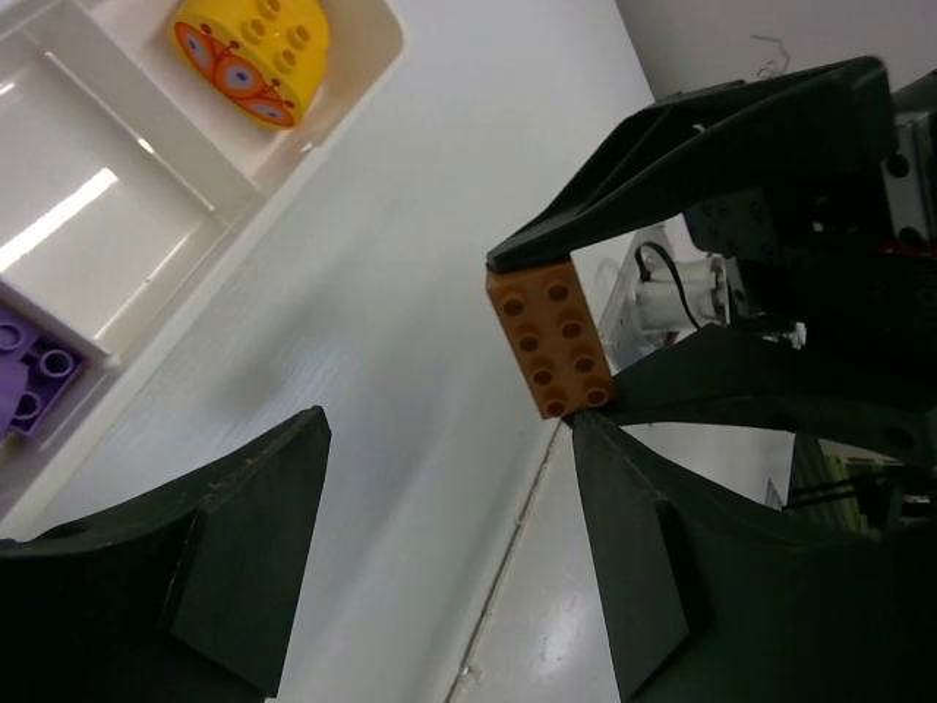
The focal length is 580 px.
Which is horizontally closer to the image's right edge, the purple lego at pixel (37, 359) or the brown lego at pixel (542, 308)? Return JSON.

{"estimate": "the brown lego"}

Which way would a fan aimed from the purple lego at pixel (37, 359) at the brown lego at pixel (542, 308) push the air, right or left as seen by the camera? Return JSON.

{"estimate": "right"}

